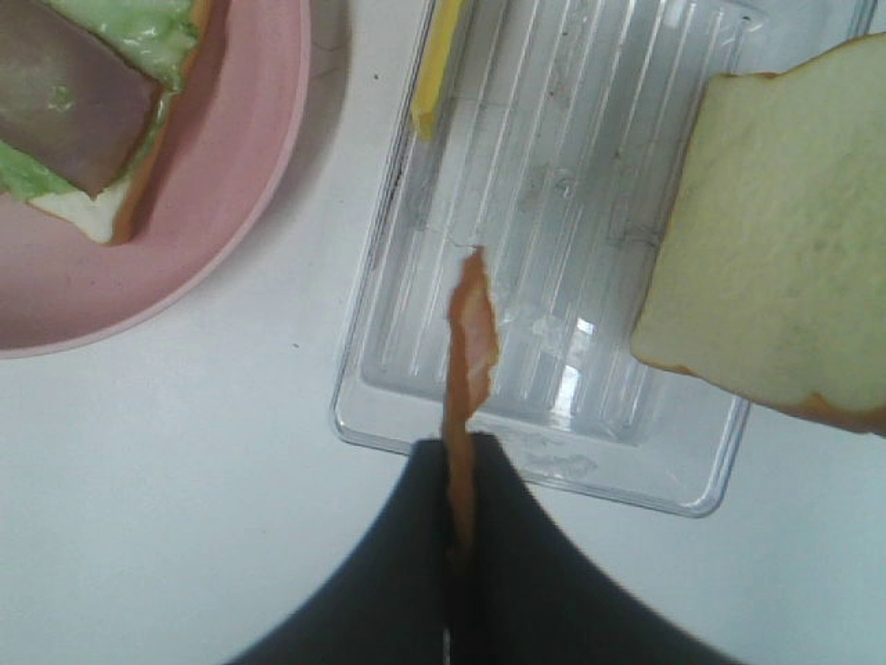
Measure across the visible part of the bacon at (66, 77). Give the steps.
True size ~ 4.2 cm
Endpoints: (21, 150), (92, 36)
Apparent size = sqrt((92 - 21)**2 + (150 - 36)**2) = 134 px
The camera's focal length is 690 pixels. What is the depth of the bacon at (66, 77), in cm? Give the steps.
Distance from the camera = focal length * true size / apparent size = 690 * 4.2 / 134 = 21.6 cm
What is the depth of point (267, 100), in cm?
23.5
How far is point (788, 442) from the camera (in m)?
0.289
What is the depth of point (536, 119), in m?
0.260
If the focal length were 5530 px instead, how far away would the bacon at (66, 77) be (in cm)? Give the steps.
Distance from the camera = focal length * true size / apparent size = 5530 * 4.2 / 134 = 173.3 cm
